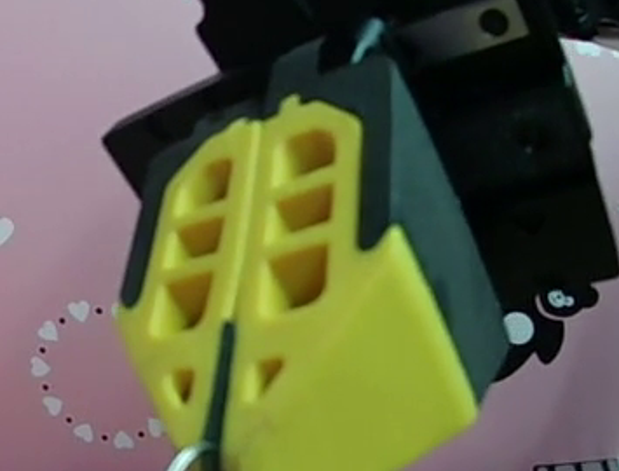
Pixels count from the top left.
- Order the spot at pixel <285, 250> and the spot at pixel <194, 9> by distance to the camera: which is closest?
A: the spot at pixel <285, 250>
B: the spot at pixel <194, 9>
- A
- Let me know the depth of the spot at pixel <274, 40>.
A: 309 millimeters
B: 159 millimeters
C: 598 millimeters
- B
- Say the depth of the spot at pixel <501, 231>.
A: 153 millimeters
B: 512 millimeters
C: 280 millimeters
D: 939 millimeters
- A
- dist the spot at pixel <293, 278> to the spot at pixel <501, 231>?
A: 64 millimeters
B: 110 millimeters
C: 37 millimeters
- A
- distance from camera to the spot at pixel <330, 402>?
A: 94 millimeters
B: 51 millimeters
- A
